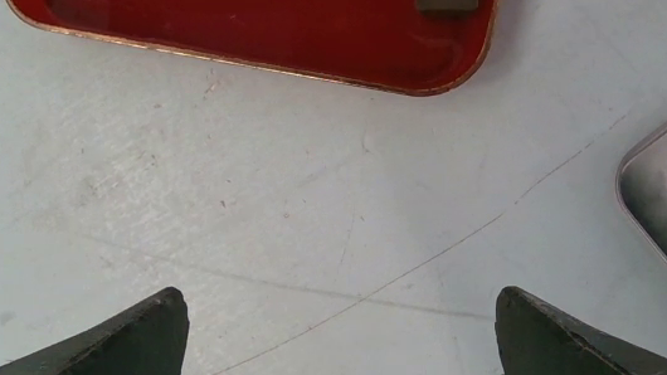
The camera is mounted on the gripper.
left or right the red tray @ x=290, y=1: left
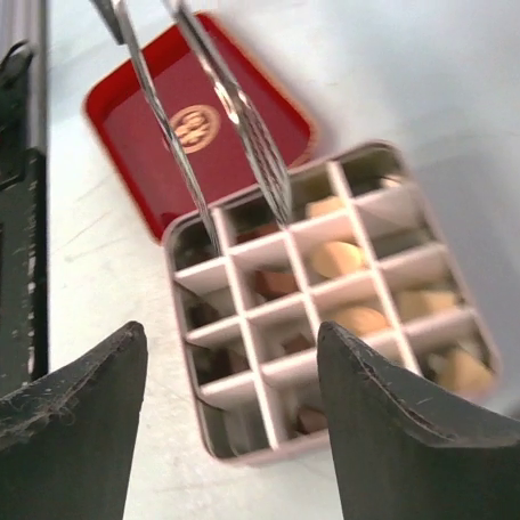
left or right the white divided box @ x=250, y=319: right
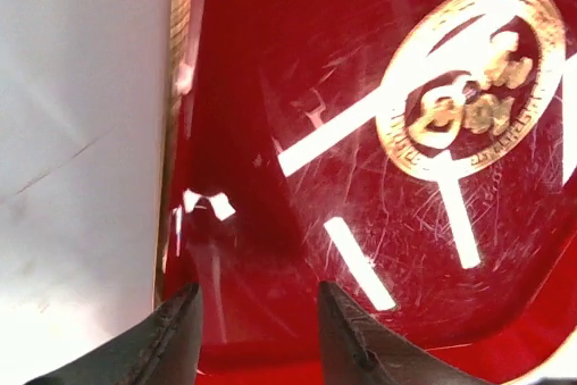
left or right the round gold emblem @ x=476, y=64: right
